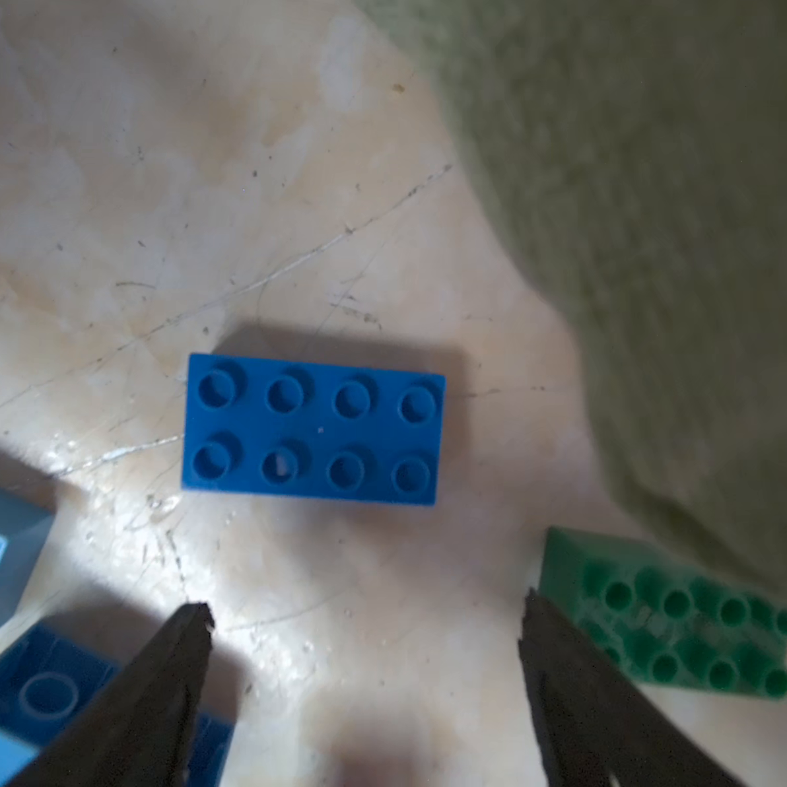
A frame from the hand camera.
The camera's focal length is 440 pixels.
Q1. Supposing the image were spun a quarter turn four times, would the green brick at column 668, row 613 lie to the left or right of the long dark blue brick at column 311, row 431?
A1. right

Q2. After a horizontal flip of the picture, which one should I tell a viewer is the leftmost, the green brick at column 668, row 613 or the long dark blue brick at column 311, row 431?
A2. the green brick

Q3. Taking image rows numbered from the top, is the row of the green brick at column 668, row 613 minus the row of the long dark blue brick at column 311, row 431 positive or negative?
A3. positive

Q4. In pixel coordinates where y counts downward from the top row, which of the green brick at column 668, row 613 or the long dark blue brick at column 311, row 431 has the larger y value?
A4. the green brick

